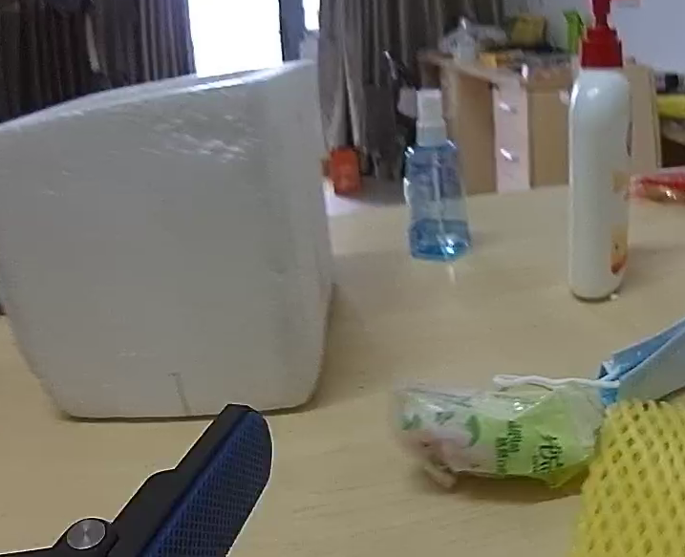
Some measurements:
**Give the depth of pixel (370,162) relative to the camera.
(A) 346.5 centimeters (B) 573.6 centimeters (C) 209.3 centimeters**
A

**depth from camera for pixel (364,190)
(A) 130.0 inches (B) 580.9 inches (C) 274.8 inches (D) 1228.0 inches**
A

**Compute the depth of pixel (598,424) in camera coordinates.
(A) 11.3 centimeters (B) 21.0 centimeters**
B

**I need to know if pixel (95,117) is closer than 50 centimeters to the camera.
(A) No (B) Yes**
B

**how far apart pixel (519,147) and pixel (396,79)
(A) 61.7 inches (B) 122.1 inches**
A

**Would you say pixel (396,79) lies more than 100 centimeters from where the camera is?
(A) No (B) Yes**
B

